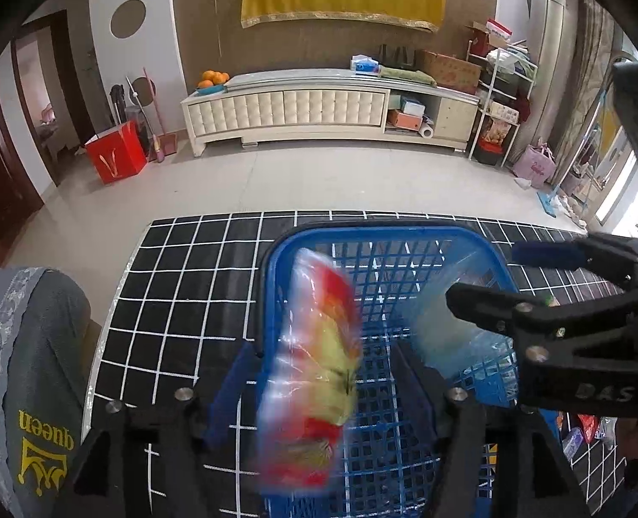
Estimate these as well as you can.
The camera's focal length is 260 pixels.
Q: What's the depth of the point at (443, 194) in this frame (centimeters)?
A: The camera sees the point at (443, 194) at a depth of 114.6 centimeters.
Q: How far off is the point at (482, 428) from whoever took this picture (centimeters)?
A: Looking through the camera, the point at (482, 428) is about 5.1 centimeters away.
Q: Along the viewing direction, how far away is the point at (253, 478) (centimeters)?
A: Looking through the camera, the point at (253, 478) is about 16.7 centimeters away.
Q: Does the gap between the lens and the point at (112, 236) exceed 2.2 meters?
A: no
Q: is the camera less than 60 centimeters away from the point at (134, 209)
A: no
